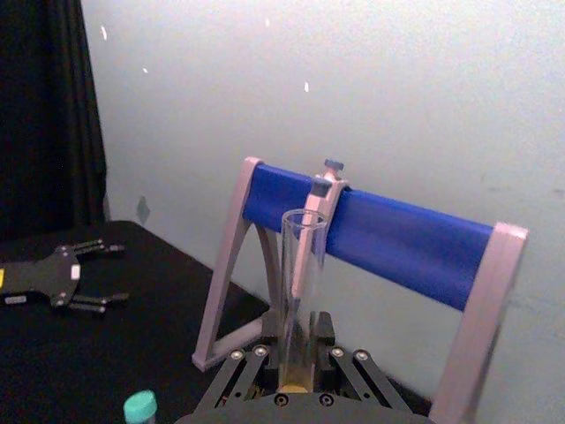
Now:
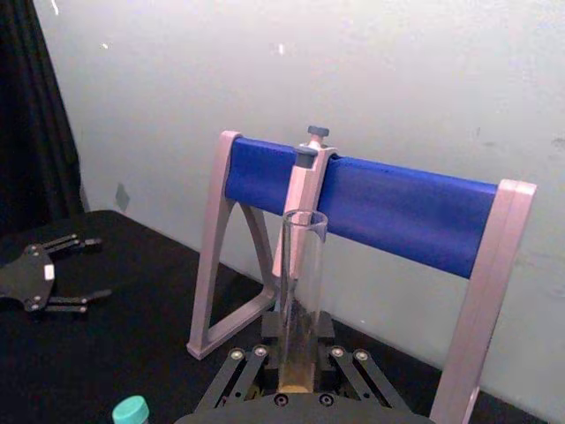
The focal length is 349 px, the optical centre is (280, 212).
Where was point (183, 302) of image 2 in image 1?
[191, 315]
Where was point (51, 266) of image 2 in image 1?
[78, 267]
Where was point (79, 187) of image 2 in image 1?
[104, 197]
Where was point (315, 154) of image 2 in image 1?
[329, 185]
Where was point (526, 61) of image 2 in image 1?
[528, 117]
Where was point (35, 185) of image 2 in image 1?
[63, 191]
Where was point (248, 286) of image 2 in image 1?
[256, 306]
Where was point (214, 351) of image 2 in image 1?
[218, 364]
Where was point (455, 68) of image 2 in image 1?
[464, 117]
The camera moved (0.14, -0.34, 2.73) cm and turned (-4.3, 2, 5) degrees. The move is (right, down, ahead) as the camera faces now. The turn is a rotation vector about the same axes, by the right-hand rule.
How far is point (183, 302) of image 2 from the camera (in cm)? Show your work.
Same point in image 1: (191, 315)
Lens distortion: small
Corrected for the turn = (191, 315) rotated by (4.3, -2, -5) degrees = (188, 296)
Disparity in y = 296 − 302 = -6 px, too small to triangulate
Depth by eye ≈ 54.3 cm
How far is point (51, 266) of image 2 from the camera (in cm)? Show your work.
Same point in image 1: (78, 267)
Lens distortion: small
Corrected for the turn = (78, 267) rotated by (4.3, -2, -5) degrees = (68, 259)
Disparity in x = 68 − 51 = 17 px
Pixels from centre = 68 − 280 = -212 px
Depth = (focal length × move right − pixels from centre × move ahead) / disparity = (349 × 0.14 − (-212) × 2.73) / 17 = (48.86 − (-578.76)) / 17 = 627.62 / 17 = 36.9 cm
